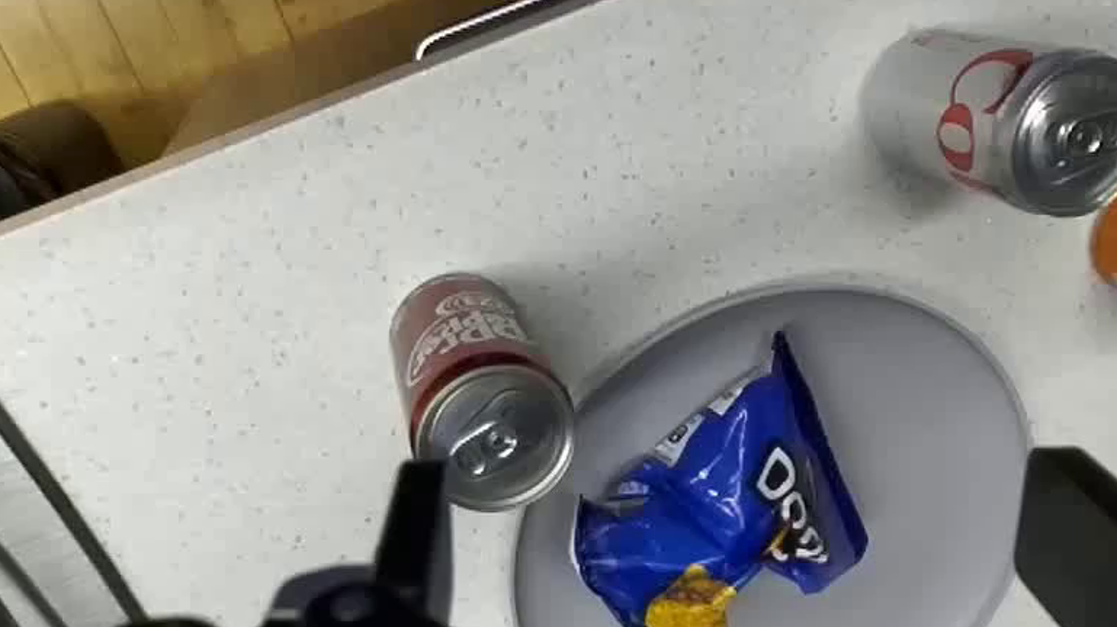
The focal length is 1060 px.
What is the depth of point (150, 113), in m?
1.212
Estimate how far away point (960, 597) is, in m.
0.552
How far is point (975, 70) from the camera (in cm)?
37.8
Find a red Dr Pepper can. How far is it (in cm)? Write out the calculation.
Position in the image: (485, 398)
Opposite edges: (408, 432), (543, 354)
Size in the image = sqrt((543 - 408)^2 + (432 - 354)^2) = 156 px
Real size ≈ 5.1 cm
Depth = focal length * real size / size in the image = 1060 * 5.1 / 156 = 34.7 cm
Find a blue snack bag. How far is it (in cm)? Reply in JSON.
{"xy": [731, 507], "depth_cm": 44.3}
